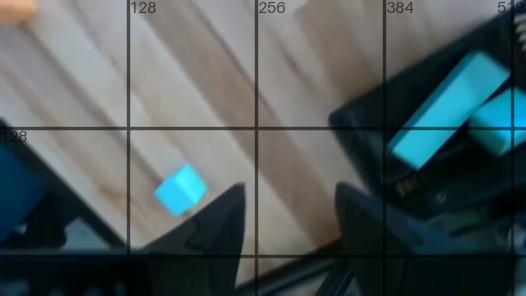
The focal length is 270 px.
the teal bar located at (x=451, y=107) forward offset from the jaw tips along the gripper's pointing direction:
11 centimetres
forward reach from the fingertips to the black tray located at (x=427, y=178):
12 centimetres
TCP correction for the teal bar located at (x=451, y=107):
Right: 13 centimetres; up: 1 centimetre
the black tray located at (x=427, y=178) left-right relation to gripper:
Right
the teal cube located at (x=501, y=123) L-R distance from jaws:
Right: 16 centimetres
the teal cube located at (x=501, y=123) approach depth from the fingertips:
9 centimetres
